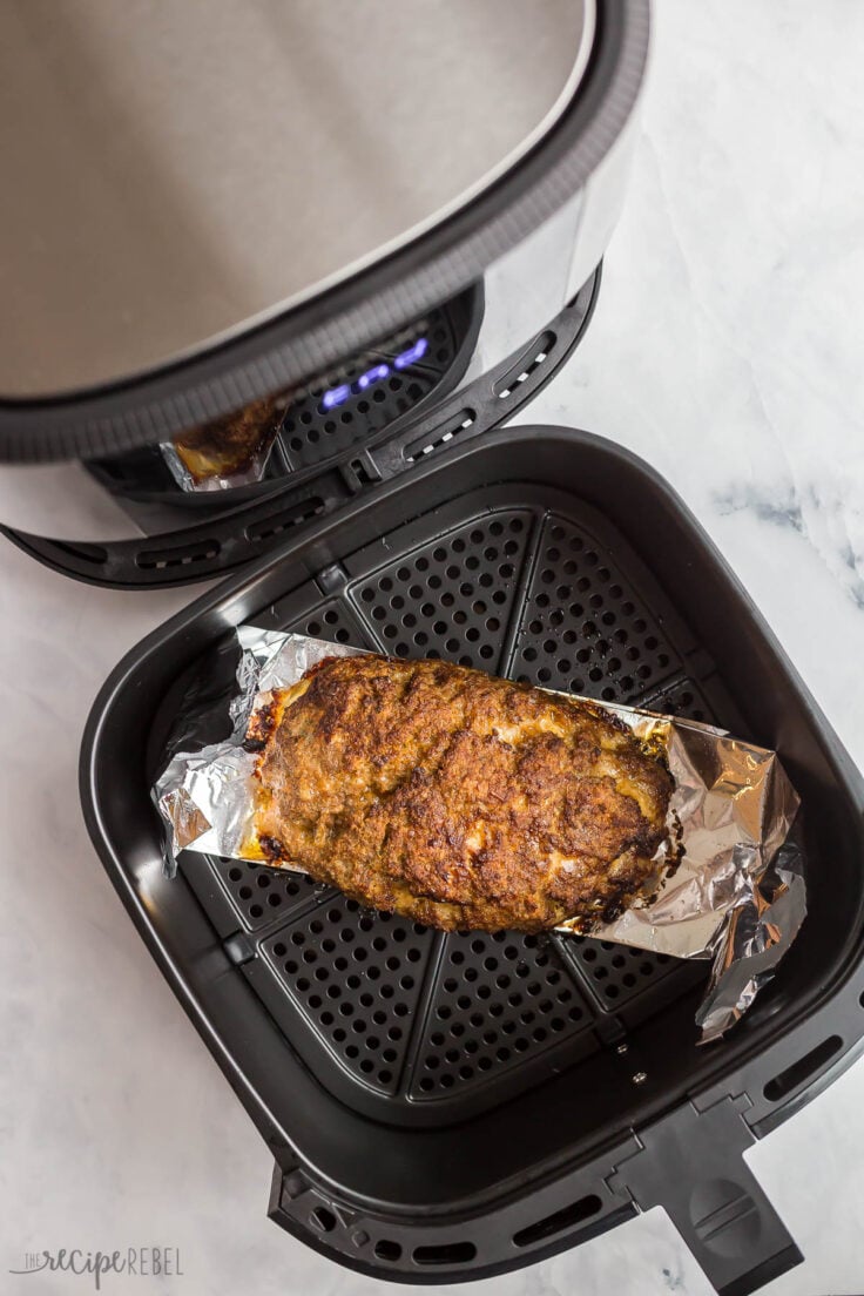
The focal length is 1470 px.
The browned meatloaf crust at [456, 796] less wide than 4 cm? No.
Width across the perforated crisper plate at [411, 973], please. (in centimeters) About 23.6 cm.
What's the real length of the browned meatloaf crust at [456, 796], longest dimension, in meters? About 0.146 m.
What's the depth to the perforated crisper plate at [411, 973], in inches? About 21.1 in.
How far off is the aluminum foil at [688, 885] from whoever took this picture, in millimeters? About 523 mm.
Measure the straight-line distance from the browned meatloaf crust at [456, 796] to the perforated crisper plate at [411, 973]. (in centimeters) About 7.8 cm.
